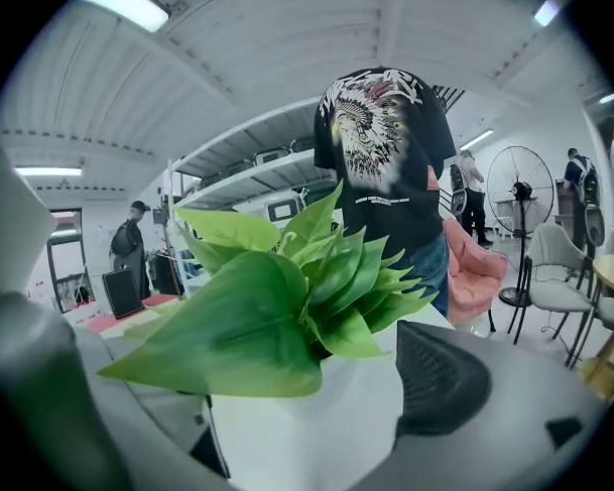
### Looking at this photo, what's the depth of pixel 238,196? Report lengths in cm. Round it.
155 centimeters or so.

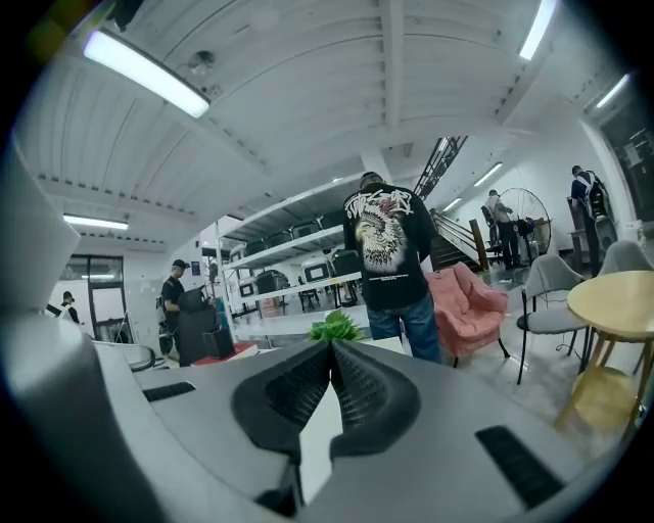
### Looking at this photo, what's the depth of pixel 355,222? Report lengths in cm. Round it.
92 centimeters or so.

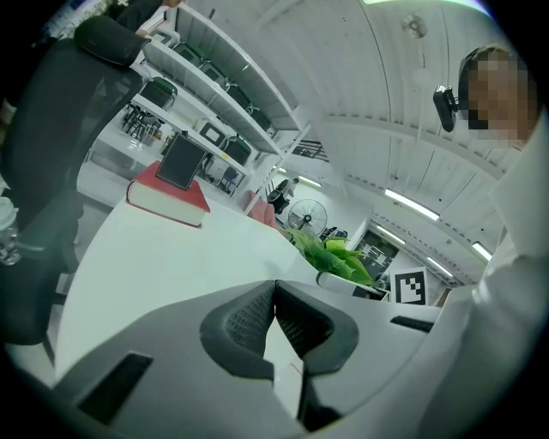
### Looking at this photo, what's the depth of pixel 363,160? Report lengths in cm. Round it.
261 centimeters or so.

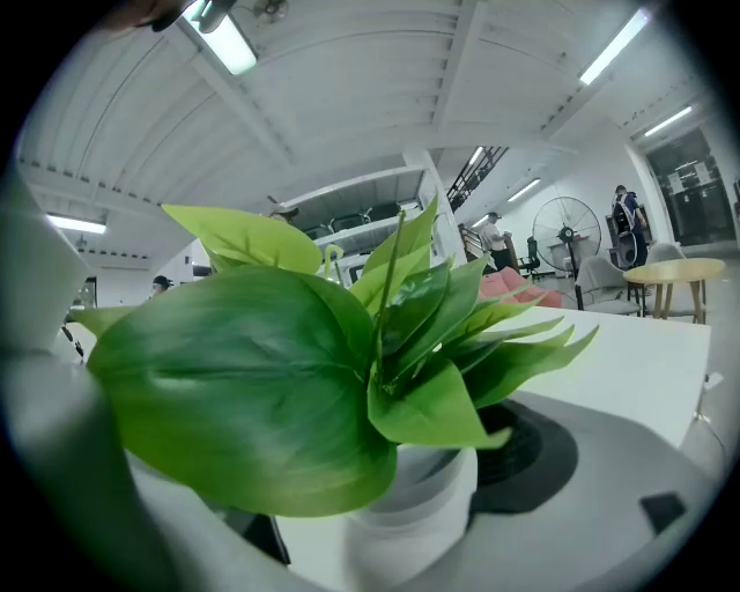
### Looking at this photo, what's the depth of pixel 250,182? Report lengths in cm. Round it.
185 centimeters or so.

